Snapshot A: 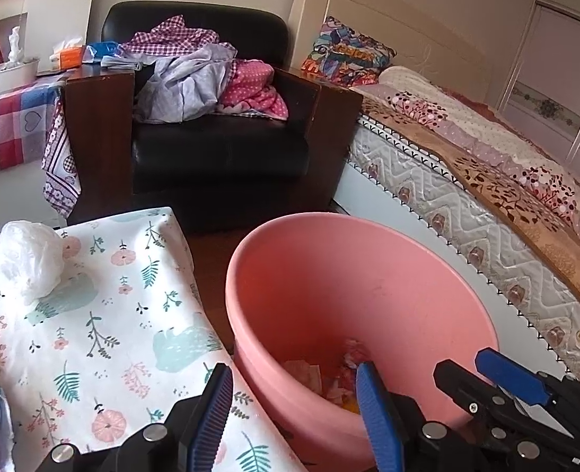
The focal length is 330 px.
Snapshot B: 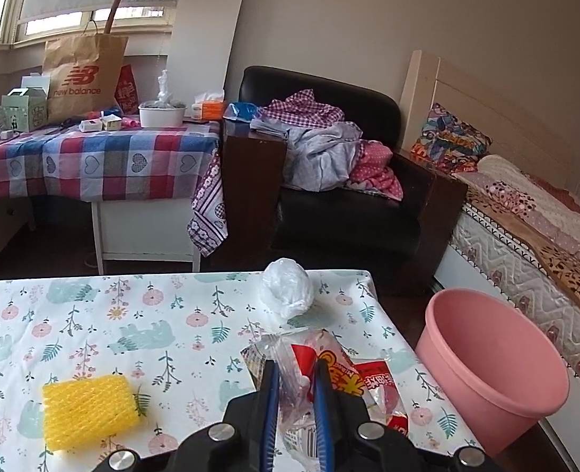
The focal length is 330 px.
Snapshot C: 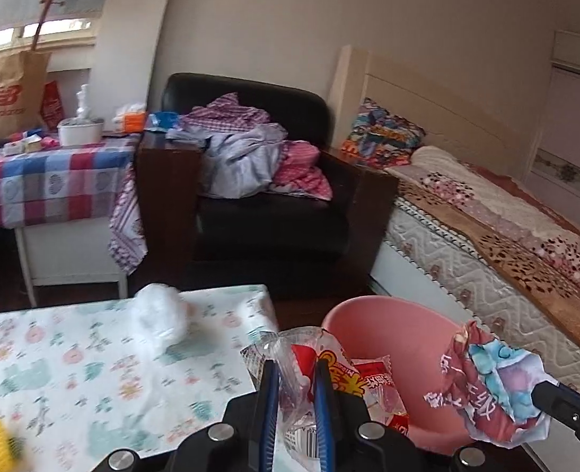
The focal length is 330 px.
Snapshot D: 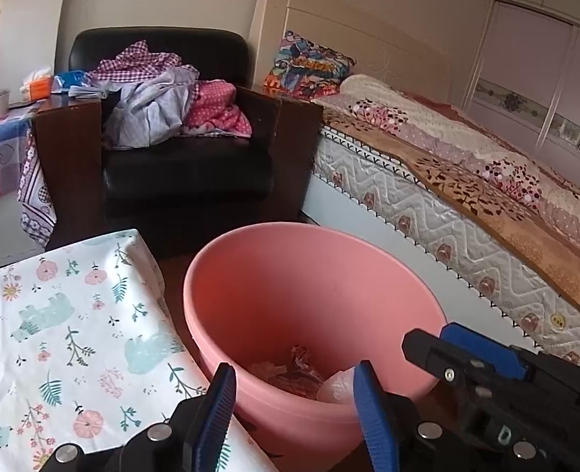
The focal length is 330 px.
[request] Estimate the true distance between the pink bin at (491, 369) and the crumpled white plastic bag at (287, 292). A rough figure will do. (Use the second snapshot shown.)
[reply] Approximately 362 millimetres.
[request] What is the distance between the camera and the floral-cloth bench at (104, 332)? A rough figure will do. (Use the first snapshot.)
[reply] Approximately 199 millimetres.
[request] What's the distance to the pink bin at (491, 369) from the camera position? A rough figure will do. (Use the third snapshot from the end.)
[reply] Approximately 415 millimetres.
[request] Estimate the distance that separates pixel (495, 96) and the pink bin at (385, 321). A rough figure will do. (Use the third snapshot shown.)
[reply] Approximately 2622 millimetres.
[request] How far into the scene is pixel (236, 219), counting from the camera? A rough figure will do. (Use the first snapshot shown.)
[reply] Approximately 1077 millimetres.
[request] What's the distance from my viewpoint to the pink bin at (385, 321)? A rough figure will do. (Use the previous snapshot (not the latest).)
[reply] Approximately 409 millimetres.
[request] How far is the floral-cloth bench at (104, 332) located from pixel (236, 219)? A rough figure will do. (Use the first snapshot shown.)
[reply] Approximately 888 millimetres.
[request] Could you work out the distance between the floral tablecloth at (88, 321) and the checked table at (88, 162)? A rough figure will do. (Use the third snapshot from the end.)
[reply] Approximately 738 millimetres.
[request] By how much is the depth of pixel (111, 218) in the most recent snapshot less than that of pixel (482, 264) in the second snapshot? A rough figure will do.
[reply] 227 millimetres.
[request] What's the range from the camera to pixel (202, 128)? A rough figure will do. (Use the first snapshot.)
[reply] Approximately 914 millimetres.
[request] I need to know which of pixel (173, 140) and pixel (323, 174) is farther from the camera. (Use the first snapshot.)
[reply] Pixel (323, 174).
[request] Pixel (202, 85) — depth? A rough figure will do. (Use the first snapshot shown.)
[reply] Approximately 909 millimetres.
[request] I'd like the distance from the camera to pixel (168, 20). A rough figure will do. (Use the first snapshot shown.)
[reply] Approximately 1016 millimetres.
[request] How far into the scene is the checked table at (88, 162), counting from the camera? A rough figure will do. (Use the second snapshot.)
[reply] Approximately 826 millimetres.
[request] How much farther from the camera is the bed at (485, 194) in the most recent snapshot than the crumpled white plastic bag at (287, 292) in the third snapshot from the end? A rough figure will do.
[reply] 475 millimetres.
